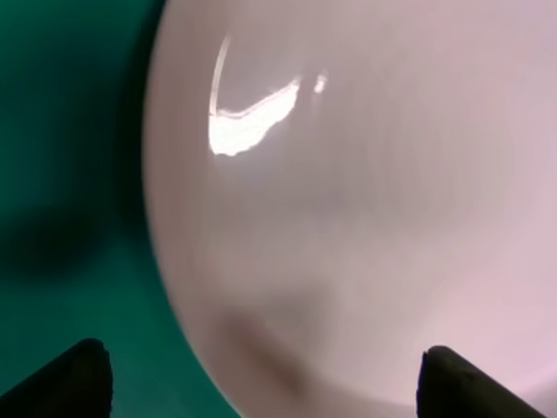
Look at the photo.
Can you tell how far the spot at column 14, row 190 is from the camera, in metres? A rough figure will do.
0.12 metres.
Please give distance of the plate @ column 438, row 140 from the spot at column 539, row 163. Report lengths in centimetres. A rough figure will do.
4 centimetres.
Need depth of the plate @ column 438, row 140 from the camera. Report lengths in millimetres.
147 millimetres.
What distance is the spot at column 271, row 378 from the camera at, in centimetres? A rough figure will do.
14 centimetres.
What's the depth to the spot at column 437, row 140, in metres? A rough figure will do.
0.15 metres.
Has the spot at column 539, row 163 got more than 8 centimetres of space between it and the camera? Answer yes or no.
Yes.
